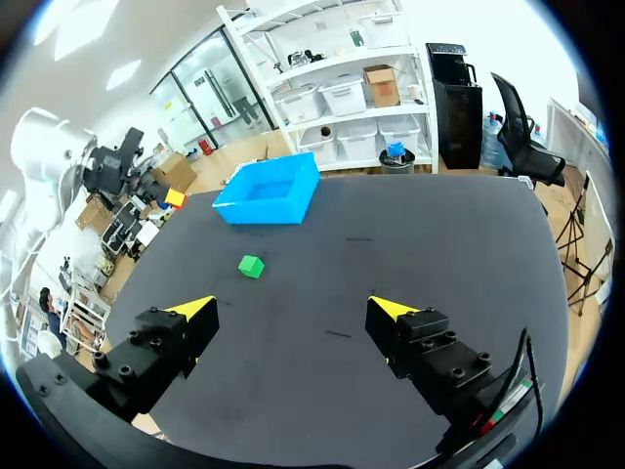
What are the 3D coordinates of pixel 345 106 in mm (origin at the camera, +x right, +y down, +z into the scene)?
(285, -792, 1150)

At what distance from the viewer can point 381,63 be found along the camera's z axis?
1.152 meters

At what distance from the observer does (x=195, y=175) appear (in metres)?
3.210

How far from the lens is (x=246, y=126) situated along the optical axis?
349.9 centimetres

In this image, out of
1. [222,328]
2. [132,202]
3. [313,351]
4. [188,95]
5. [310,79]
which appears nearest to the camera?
[313,351]

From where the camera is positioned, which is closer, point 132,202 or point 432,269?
point 432,269

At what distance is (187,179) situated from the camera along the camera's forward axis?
10.149 feet

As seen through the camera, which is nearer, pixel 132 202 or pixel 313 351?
pixel 313 351

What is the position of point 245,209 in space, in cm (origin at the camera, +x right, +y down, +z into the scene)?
(-12.1, -4.1, 43.9)

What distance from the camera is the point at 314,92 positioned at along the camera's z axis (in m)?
1.193

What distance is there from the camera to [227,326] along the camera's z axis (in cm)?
31.5

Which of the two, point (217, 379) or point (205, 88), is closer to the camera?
point (217, 379)

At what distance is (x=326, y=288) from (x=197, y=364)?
27.1cm

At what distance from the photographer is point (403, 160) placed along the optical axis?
1228mm

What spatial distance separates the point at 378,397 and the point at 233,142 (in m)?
4.237

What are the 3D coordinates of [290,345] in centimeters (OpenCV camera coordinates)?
(-1.5, 16.6, 25.9)

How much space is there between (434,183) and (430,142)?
4.033 feet

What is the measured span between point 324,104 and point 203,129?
3.594m

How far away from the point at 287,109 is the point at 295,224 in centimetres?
123.6

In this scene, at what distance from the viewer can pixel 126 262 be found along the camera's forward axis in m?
2.744

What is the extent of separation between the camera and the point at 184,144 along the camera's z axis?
4.228 metres

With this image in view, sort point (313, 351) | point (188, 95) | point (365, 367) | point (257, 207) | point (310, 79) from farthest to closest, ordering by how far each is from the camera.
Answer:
point (188, 95)
point (310, 79)
point (257, 207)
point (313, 351)
point (365, 367)

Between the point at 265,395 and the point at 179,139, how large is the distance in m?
5.495
